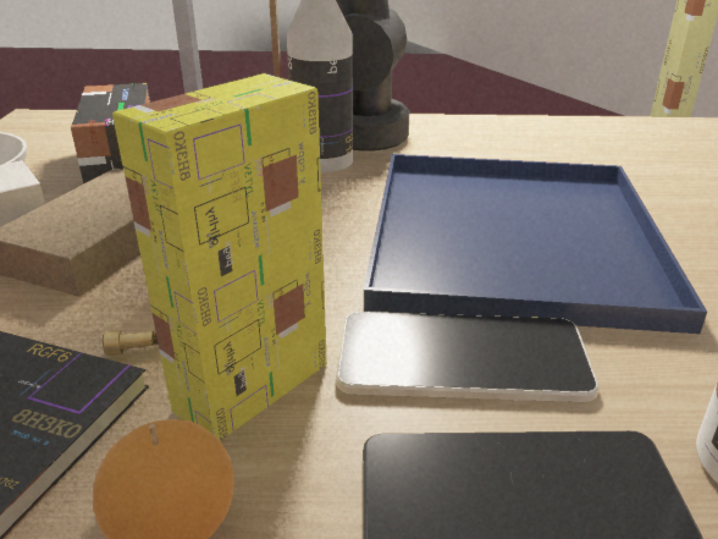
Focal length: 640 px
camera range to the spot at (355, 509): 323 millimetres
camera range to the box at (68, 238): 488 millimetres
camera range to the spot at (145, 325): 452 millimetres
